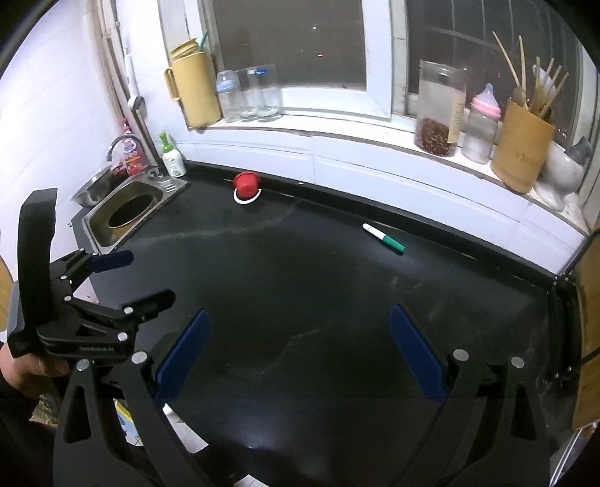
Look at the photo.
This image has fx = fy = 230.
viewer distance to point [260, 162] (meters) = 0.56
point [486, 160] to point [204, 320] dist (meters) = 0.47
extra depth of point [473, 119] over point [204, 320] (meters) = 0.16
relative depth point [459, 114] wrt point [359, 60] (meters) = -0.09
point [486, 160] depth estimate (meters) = 0.30
